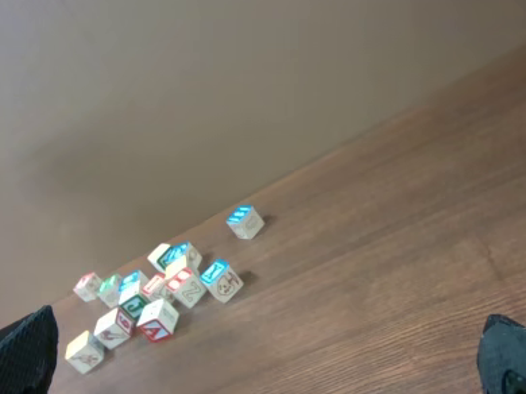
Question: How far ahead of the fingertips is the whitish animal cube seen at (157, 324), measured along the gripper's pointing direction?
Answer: Close to 28.5 centimeters.

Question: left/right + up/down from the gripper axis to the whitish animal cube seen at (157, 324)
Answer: The gripper should go 12.0 centimeters to the left and 26.8 centimeters down.

